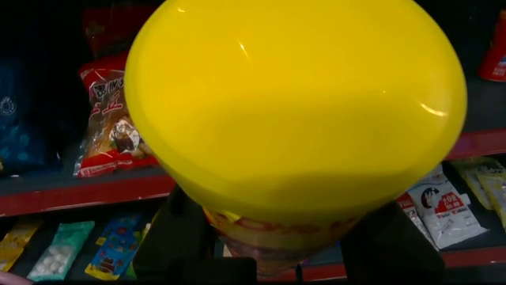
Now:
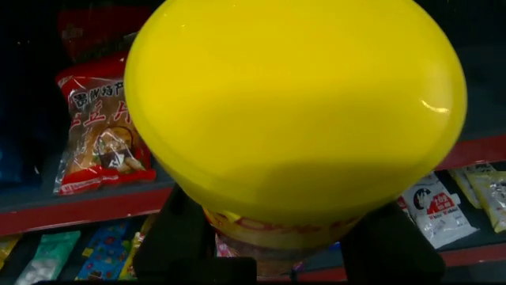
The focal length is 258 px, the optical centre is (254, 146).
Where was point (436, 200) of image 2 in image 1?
[444, 200]
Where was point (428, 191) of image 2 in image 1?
[436, 191]
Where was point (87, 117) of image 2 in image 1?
[105, 106]
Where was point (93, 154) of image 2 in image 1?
[110, 140]
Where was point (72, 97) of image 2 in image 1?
[93, 88]
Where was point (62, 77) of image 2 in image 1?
[84, 69]
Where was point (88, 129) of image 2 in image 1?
[106, 117]
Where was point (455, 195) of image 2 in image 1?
[465, 195]
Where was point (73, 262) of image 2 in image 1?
[87, 250]
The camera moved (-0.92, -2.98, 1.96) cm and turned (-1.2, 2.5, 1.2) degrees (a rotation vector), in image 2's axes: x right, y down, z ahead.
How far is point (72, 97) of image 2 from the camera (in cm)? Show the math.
Same point in image 1: (93, 88)
Lens distortion: small
With the camera's turn undone = (93, 88) rotated by (1.2, -2.5, -1.2) degrees = (75, 84)
Parallax in y = 84 - 97 = -13 px
Pixels from centre = 84 - 146 = -62 px
Depth = (focal length * move down - pixels from centre * move ahead) / parallax = (258 * (-2.98) - (-62) * 1.96) / (-13) = (-768.84 - (-121.52)) / (-13) = -647.32 / (-13) = 49.8 cm
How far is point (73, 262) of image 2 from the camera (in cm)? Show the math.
Same point in image 1: (87, 250)
Lens distortion: small
With the camera's turn undone = (87, 250) rotated by (1.2, -2.5, -1.2) degrees = (74, 250)
Parallax in y = 250 - 262 = -12 px
Pixels from centre = 250 - 146 = 104 px
Depth = (focal length * move down - pixels from centre * move ahead) / parallax = (258 * (-2.98) - 104 * 1.96) / (-12) = (-768.84 - 203.84) / (-12) = -972.68 / (-12) = 81.1 cm
